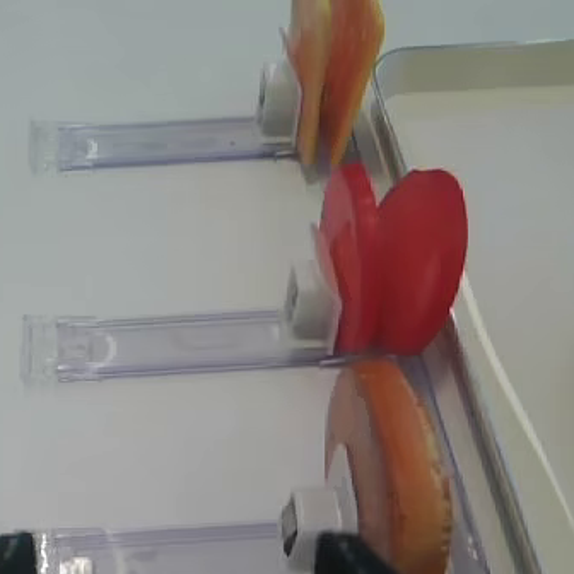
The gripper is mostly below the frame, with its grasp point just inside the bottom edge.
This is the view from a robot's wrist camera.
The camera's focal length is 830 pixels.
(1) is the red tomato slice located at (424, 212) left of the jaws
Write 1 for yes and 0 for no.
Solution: 0
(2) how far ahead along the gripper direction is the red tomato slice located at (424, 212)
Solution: That'd be 24.0cm.
